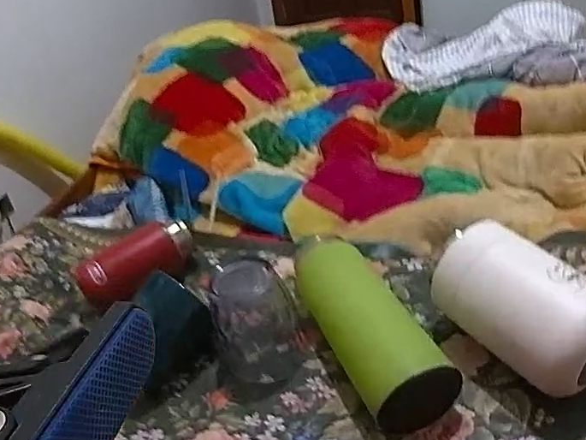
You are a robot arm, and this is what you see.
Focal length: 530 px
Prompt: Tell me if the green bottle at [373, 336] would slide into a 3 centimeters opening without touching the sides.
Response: no

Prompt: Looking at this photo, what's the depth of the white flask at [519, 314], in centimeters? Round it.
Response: 33 centimeters

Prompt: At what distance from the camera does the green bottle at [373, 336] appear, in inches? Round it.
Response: 14 inches

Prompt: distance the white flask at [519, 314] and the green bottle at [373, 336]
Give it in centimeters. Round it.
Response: 10 centimeters

